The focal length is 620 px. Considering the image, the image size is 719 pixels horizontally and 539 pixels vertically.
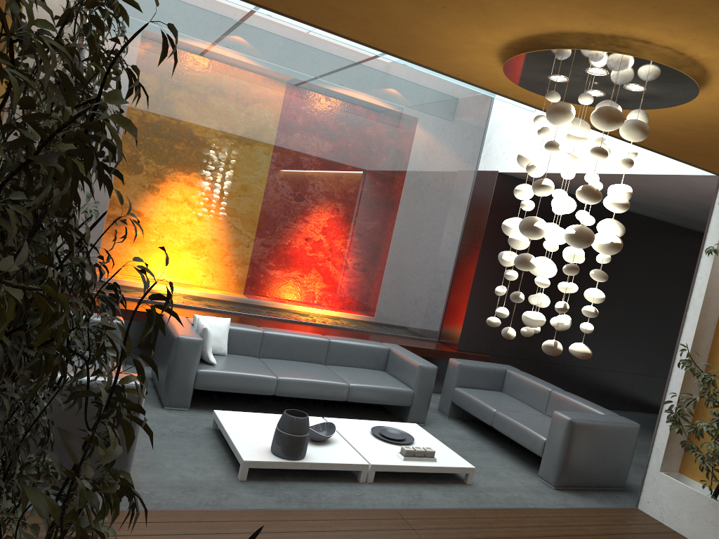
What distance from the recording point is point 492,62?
3624mm

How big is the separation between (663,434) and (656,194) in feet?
9.60

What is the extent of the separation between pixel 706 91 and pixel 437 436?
417 cm

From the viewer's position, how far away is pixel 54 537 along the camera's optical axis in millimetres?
1048

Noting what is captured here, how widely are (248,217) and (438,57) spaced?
13.1ft

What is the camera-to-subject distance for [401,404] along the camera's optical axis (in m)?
6.43

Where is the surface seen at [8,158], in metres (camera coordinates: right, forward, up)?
(-0.73, 1.30, 0.23)

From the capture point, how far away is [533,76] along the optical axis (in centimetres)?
349

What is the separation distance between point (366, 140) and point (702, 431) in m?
4.82

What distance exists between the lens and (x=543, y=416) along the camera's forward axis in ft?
21.4

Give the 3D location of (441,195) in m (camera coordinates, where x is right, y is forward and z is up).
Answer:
(1.09, 8.32, 0.99)

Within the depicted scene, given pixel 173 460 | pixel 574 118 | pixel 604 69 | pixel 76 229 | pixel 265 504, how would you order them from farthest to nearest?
1. pixel 173 460
2. pixel 265 504
3. pixel 574 118
4. pixel 604 69
5. pixel 76 229

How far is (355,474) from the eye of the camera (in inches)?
193

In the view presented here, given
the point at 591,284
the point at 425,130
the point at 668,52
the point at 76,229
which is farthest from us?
the point at 591,284

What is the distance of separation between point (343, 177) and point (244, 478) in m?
4.27

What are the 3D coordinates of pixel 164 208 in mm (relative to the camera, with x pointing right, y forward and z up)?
(-2145, 6855, 676)

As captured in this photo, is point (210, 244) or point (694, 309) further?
point (210, 244)

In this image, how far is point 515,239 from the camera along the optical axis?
338cm

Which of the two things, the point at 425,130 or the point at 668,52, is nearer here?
the point at 668,52

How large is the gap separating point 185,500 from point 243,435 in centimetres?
92

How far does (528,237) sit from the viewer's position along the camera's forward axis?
10.5 feet

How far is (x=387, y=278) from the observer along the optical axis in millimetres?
8163

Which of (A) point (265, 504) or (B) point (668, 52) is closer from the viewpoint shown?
(B) point (668, 52)
